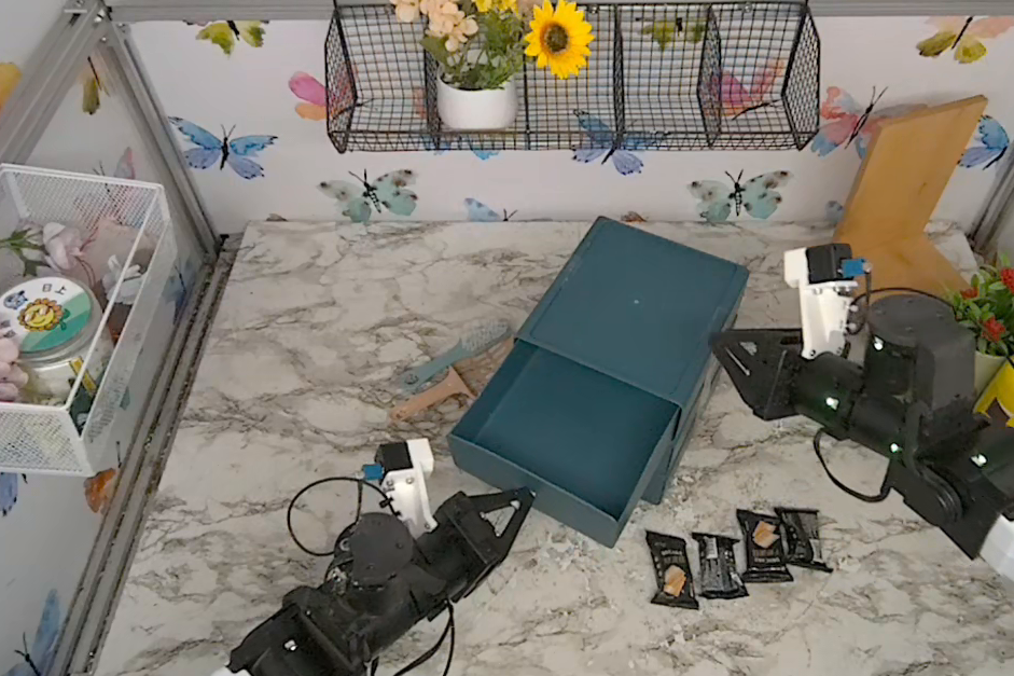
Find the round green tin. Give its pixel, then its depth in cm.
(54, 317), 66.5 cm
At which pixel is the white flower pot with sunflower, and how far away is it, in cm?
(492, 23), 87.5 cm
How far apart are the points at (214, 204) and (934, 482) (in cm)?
105.1
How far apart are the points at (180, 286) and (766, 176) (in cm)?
88.6
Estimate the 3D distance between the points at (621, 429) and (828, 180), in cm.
57.4
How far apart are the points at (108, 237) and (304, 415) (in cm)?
33.3
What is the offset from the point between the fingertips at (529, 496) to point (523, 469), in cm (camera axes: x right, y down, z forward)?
-0.5, -3.1, -2.7
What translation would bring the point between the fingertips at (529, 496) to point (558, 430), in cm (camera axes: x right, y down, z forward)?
2.8, -5.7, 4.1
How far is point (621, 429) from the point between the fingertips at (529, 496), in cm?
11.2
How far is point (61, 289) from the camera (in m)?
0.683
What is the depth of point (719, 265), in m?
0.892
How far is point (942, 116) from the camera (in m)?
0.950
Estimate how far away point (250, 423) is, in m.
1.030
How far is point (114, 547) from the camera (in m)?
0.977
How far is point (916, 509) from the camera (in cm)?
56.1
